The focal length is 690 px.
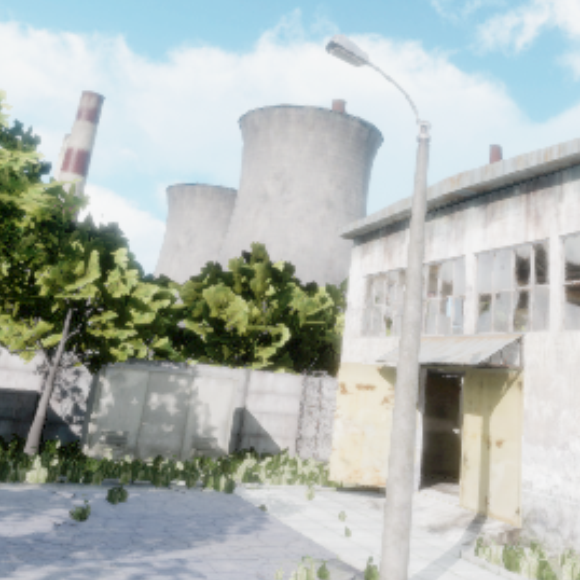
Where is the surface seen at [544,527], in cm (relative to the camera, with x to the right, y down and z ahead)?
(657, 579, 1865)

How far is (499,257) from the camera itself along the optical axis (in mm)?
32790

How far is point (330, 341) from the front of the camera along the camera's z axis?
38.1 metres

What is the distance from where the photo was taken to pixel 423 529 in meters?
20.5

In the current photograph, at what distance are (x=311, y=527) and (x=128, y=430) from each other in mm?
11354

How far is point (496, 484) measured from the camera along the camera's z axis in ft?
67.4

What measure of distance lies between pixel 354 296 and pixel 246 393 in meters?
7.29

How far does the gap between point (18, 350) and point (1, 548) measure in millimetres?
12153

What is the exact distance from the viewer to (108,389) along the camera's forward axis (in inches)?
1123

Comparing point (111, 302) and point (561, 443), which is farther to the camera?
point (111, 302)

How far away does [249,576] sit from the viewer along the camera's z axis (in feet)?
47.4

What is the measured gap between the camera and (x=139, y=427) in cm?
2888

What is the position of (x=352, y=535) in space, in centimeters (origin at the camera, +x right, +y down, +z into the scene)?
(171, 584, 1889)

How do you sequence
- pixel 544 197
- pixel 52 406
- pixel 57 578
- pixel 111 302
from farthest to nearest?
1. pixel 52 406
2. pixel 111 302
3. pixel 544 197
4. pixel 57 578

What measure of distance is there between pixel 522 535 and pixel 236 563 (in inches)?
327

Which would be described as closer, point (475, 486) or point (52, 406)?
point (475, 486)

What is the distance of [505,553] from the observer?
54.2 feet

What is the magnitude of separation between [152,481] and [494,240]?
43.0ft

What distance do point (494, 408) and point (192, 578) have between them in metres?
10.5

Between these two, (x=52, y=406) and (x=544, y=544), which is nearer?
(x=544, y=544)

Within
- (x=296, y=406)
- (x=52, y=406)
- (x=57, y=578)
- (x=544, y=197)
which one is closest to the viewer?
(x=57, y=578)

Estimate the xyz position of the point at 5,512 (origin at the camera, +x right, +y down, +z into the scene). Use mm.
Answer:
(-6400, 4795, 18295)

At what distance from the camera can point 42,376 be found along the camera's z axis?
3133 cm
